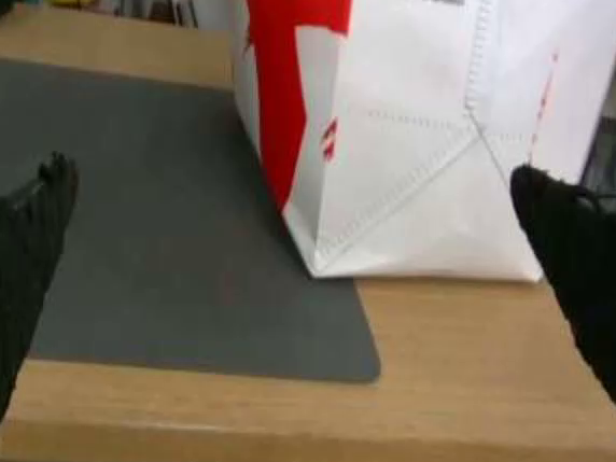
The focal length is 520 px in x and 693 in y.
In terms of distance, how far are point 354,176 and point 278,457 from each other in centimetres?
14.4

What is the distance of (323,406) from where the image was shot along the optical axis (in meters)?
0.31

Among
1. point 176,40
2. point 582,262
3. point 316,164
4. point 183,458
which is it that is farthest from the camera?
point 176,40

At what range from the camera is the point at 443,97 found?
1.150ft

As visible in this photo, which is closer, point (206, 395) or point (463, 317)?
point (206, 395)

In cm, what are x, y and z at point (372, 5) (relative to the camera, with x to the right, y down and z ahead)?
(3.9, -10.5, 32.2)

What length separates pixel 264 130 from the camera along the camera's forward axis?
0.39 meters

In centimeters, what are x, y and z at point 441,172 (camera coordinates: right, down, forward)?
(9.0, -3.1, 36.8)

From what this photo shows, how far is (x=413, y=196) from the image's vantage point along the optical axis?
14.55 inches

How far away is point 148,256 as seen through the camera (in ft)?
1.21

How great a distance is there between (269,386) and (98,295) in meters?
0.12

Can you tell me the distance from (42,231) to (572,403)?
349mm

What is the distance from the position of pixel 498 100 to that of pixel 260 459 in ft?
0.76

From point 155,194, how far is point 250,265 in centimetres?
10.5

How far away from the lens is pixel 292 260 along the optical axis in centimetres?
39.9

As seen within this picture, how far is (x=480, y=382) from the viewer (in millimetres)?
352

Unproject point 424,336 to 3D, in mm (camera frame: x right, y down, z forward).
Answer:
(78, 53, 371)

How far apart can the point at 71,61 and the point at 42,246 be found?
0.58m

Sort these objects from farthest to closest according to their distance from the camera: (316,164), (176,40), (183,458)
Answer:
1. (176,40)
2. (316,164)
3. (183,458)

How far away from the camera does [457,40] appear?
341mm

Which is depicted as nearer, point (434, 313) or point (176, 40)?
point (434, 313)

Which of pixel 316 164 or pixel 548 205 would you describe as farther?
pixel 316 164

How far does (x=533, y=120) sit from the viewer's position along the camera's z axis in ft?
1.23
